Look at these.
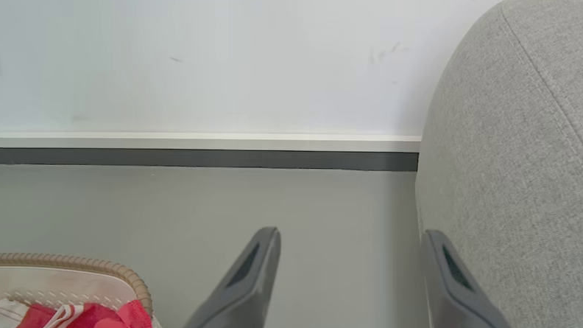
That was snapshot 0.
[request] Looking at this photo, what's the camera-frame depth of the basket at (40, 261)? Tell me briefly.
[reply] Estimated at 35.6 cm.
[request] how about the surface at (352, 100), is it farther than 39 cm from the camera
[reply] Yes
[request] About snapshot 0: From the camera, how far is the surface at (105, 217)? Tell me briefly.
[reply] Close to 59.6 cm.
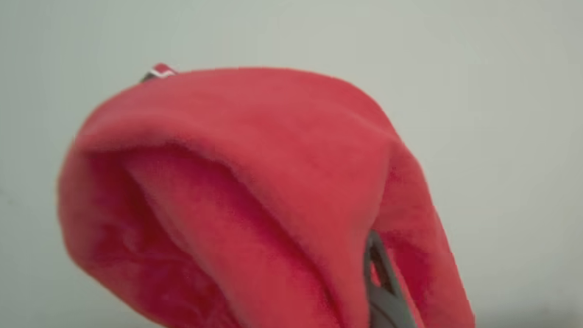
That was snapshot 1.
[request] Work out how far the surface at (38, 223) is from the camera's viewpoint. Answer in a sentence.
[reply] The camera is 32.1 cm from the surface at (38, 223).
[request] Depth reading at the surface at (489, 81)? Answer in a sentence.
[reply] It's roughly 31.9 cm from the lens.
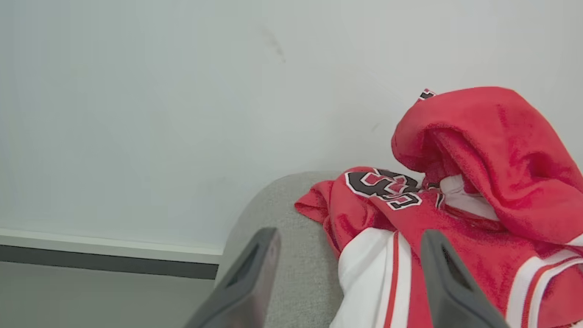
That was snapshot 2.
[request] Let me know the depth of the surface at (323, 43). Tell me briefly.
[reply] 47.2 cm or so.
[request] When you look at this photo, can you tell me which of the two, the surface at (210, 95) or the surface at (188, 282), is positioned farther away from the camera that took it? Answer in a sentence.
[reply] The surface at (188, 282), it's more distant.
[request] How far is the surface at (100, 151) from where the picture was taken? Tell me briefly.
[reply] About 55.8 cm.
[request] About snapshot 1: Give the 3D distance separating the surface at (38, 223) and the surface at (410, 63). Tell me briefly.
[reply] About 33.4 cm apart.
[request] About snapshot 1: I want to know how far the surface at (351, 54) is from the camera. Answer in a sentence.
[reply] It's roughly 29.7 cm from the lens.
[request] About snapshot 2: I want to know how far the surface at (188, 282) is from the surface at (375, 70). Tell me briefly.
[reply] Around 48.6 cm, point to point.
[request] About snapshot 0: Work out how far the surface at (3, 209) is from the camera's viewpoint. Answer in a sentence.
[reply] The depth is 63.1 cm.
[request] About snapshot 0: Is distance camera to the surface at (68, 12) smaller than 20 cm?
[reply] No
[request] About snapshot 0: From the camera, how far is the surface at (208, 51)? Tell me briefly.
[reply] About 53.2 cm from the camera.
